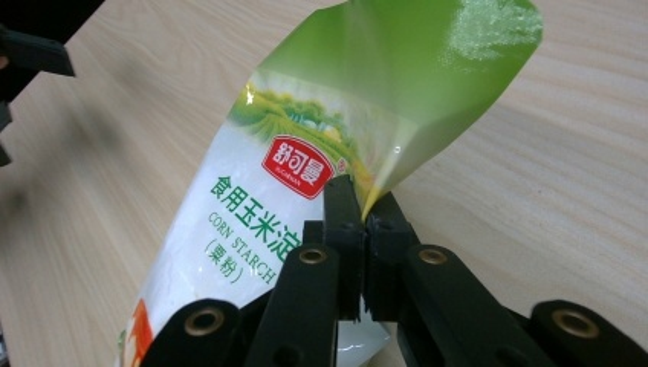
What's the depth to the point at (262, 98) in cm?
17.1 cm

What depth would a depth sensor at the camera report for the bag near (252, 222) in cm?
15.3 cm

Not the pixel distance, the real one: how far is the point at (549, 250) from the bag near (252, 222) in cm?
13.0 cm

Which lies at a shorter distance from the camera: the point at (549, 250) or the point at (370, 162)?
the point at (370, 162)

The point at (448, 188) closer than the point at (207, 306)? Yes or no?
no

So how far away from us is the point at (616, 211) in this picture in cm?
13.6 cm

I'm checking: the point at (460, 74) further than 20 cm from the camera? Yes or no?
no

